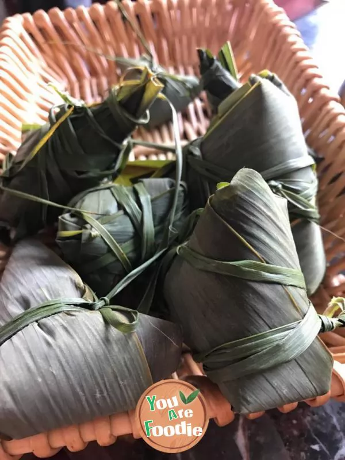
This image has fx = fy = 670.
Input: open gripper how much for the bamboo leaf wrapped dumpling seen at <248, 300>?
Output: Looks like 2.3in.
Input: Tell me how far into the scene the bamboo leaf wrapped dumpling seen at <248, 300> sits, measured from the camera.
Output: Close to 11.2in.
